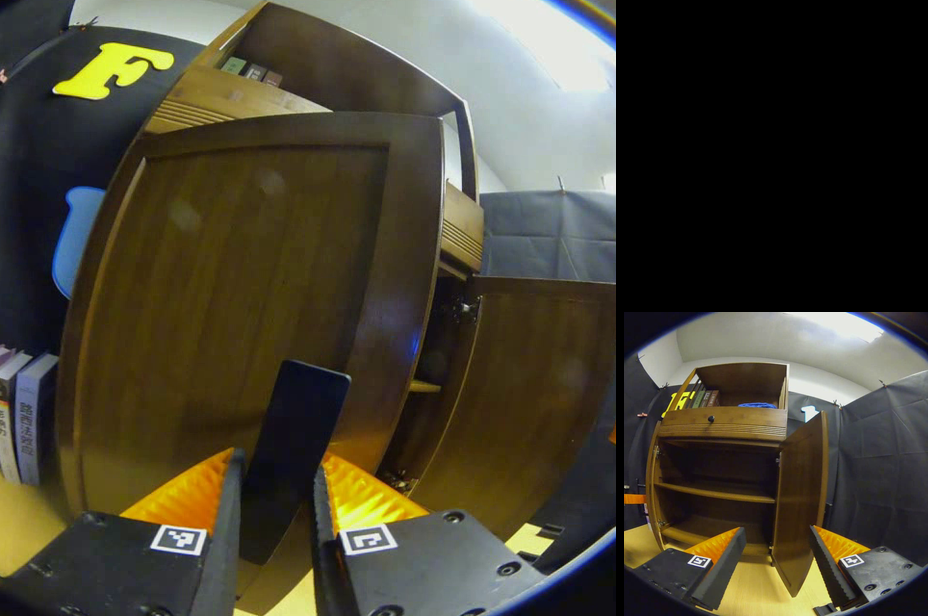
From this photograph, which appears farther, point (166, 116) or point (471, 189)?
point (471, 189)

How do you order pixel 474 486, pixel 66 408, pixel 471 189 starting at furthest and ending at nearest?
1. pixel 471 189
2. pixel 474 486
3. pixel 66 408

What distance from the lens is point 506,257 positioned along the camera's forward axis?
1.11m

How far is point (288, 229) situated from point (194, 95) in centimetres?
27.1

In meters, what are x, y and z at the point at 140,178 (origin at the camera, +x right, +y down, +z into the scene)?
(-0.152, -0.139, 0.233)

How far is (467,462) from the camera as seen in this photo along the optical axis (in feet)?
1.35

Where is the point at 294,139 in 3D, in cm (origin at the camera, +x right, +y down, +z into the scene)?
(-0.6, -13.3, 18.5)

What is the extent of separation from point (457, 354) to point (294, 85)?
2.858ft

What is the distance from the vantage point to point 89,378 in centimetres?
22.0

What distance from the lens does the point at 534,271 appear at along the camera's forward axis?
1.04m

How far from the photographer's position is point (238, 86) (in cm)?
28.9

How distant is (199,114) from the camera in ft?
0.88

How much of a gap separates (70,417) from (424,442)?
0.54m

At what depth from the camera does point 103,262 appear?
0.23 metres

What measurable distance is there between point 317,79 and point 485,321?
0.79 metres

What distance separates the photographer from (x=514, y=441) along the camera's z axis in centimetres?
36.5

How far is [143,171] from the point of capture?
0.23 metres

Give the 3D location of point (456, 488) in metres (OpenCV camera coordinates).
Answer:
(0.272, 0.356, 0.410)

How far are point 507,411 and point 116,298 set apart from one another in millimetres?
544

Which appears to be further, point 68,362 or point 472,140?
point 472,140

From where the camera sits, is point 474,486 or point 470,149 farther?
point 470,149

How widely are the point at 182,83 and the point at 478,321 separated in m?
0.59

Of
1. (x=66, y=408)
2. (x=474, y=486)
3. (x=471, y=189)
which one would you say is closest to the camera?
(x=66, y=408)
